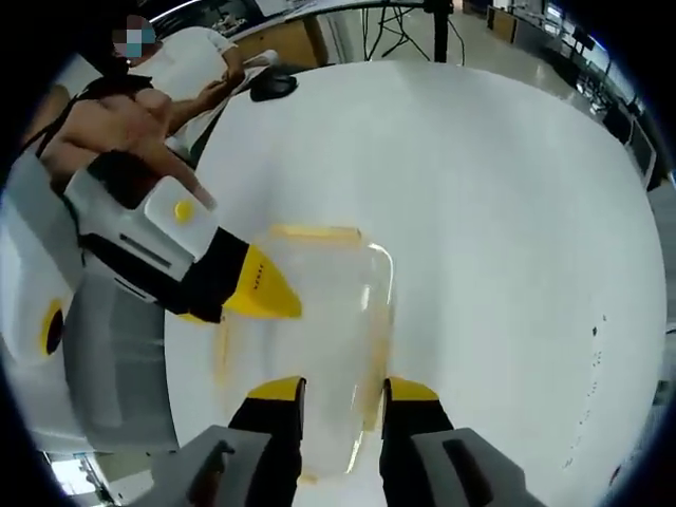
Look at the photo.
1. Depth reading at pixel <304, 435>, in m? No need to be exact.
0.18
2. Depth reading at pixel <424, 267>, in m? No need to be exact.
0.19
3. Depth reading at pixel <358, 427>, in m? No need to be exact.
0.17
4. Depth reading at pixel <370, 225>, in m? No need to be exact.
0.21
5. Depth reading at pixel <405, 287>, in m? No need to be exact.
0.19
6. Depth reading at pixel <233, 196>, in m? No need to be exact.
0.26
